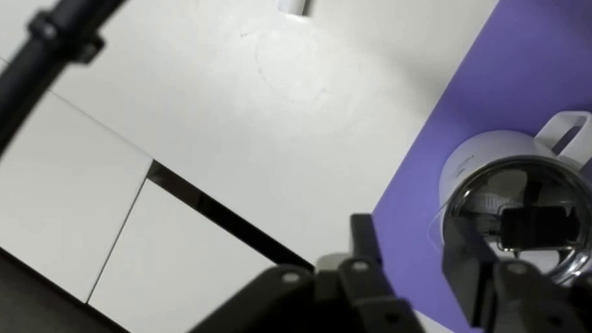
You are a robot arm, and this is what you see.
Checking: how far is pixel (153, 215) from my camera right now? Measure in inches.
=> Close to 17.3 in.
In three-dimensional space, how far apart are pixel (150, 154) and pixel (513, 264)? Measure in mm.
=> Roughly 353 mm.
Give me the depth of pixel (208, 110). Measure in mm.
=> It's 400 mm away.
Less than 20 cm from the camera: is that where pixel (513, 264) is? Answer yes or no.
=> yes
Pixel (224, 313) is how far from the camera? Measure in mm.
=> Approximately 105 mm.
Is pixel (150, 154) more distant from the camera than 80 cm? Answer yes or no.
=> no
